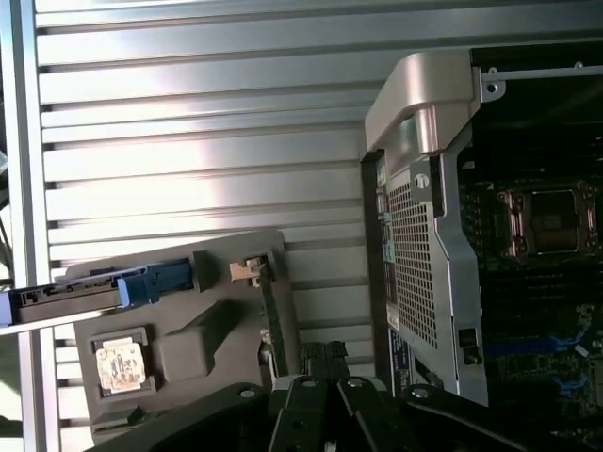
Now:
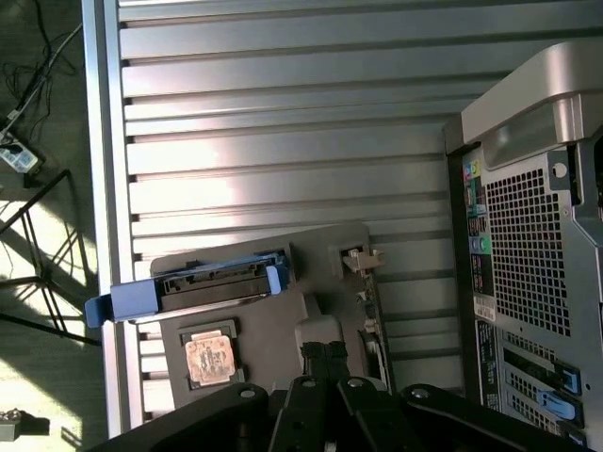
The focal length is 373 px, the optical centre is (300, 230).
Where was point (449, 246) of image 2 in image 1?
[365, 253]
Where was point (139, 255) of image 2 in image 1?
[58, 262]
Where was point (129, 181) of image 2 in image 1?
[46, 188]
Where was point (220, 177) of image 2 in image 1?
[142, 184]
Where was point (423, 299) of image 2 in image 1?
[339, 307]
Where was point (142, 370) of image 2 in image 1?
[58, 377]
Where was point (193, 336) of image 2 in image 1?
[104, 343]
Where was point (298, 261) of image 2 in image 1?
[211, 269]
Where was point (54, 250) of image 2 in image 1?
hidden
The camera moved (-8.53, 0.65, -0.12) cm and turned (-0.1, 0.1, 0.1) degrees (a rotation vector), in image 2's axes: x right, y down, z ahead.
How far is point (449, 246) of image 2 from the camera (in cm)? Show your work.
In image 1: (365, 253)
Lens distortion: small
Without the rotation = (365, 253) rotated by (0.1, -0.1, -0.1) degrees = (364, 252)
Shift in x = 364 - 449 = -85 px
Pixels from centre = 364 - 300 = 64 px
Depth = (focal length × move right - pixels from centre × move ahead) / shift = (373 × (-8.53) - 64 × (-0.12)) / (-85) = (-3181.69 - (-7.68)) / (-85) = -3174.01 / (-85) = 37.3 cm
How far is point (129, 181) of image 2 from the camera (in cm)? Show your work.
In image 1: (46, 188)
Lens distortion: small
Without the rotation = (46, 188) rotated by (0.1, -0.1, -0.1) degrees = (45, 188)
Shift in x = 45 - 129 = -84 px
Pixels from centre = 45 - 300 = -255 px
Depth = (focal length × move right - pixels from centre × move ahead) / shift = (373 × (-8.53) - (-255) × (-0.12)) / (-84) = (-3181.69 - 30.6) / (-84) = -3212.29 / (-84) = 38.2 cm
